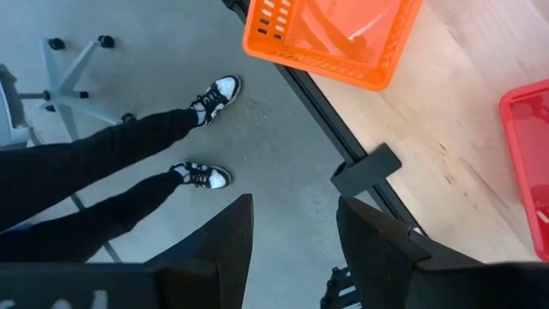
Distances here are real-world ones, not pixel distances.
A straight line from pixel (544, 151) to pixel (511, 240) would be 7.7 cm long.
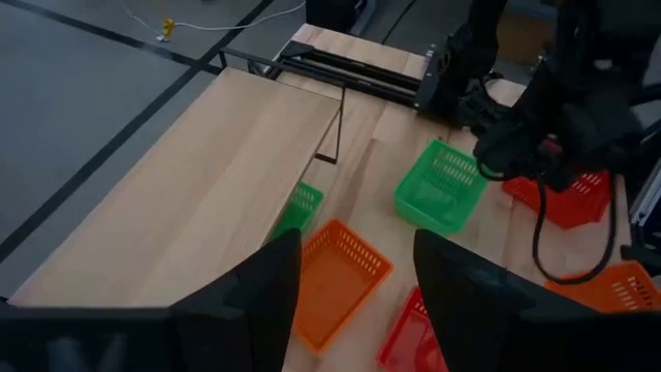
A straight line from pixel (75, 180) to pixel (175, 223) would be 153.9 cm long.
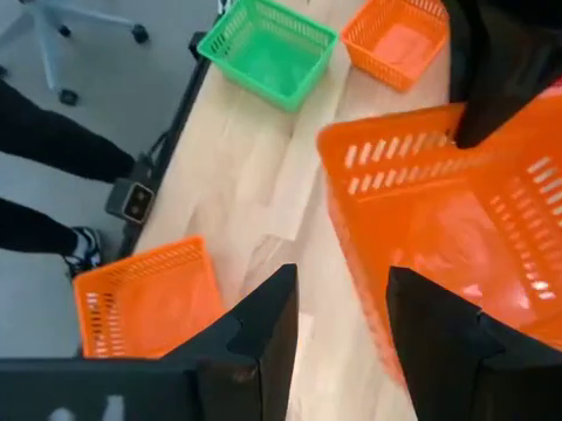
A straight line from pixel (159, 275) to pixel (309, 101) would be 29.8 cm long.
